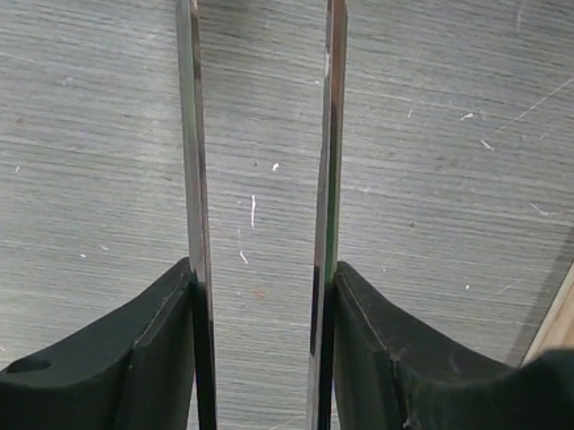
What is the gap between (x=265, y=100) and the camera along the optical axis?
0.216 m

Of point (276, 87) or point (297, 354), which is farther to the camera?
point (297, 354)

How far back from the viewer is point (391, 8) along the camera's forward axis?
0.664ft

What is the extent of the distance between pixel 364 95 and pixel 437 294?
119 mm

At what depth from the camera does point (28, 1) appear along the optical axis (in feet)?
0.620

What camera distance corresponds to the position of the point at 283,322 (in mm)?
278

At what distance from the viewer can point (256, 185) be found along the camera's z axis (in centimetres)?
23.6

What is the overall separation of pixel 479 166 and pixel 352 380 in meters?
0.171

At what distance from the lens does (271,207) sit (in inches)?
9.55

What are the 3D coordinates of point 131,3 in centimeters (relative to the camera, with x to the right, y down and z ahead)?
(-5.9, -8.0, 19.3)

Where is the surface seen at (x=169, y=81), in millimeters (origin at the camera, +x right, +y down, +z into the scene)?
(-48, -55, 209)

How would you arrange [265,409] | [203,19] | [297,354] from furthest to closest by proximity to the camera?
[265,409] → [297,354] → [203,19]

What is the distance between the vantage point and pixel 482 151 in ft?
0.778

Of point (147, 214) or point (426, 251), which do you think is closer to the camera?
point (147, 214)

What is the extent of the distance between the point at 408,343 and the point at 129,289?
0.200 m

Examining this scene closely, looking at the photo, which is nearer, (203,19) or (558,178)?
(203,19)

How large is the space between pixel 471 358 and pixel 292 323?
0.207 metres

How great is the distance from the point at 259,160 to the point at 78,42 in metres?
0.087

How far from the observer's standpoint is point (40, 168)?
0.731 feet

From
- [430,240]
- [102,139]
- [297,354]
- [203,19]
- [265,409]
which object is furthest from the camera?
[265,409]

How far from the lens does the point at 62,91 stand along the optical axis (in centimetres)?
20.7

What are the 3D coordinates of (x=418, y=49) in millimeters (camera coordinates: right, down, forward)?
(54, -68, 211)

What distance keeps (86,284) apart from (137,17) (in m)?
0.133
